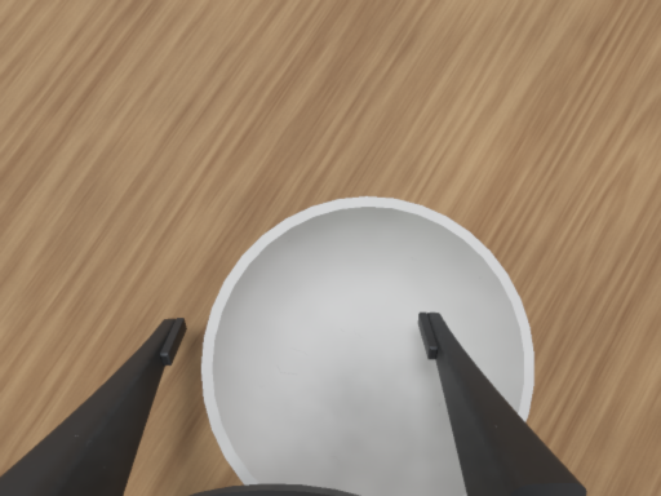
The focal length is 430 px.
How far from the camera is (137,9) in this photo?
0.16 metres

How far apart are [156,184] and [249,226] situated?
3.7 centimetres

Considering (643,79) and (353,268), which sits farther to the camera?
(643,79)

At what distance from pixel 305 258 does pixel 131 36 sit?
0.11m

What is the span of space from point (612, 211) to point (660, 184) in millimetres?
23

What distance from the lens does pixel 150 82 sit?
15.7cm

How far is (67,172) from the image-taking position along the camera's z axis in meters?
0.15

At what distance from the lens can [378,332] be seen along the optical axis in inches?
5.88

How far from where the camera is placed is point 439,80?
16.5cm

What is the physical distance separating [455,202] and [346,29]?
0.257ft

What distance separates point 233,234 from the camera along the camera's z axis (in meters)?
0.15

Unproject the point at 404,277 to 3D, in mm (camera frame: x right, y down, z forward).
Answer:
(26, 10, 150)

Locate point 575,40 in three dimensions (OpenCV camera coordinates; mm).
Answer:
(98, -83, 171)

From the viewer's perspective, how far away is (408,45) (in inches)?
6.51

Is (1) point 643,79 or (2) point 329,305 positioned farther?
(1) point 643,79

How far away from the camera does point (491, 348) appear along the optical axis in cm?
13.8

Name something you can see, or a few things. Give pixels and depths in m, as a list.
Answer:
- bowl (354, 349): 0.148 m

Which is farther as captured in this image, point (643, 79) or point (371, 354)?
point (643, 79)
